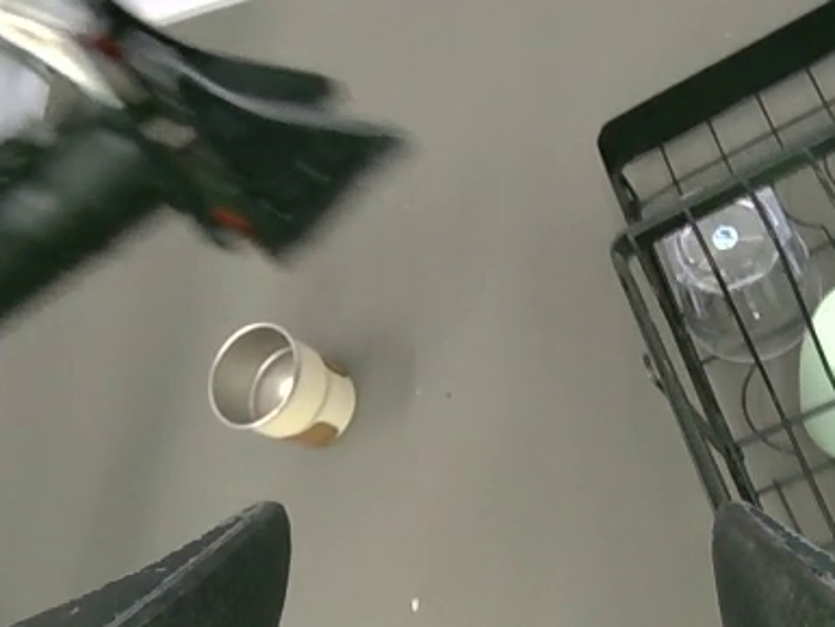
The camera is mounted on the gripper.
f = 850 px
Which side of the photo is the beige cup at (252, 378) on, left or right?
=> Left
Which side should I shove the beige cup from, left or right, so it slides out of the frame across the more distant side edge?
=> Left
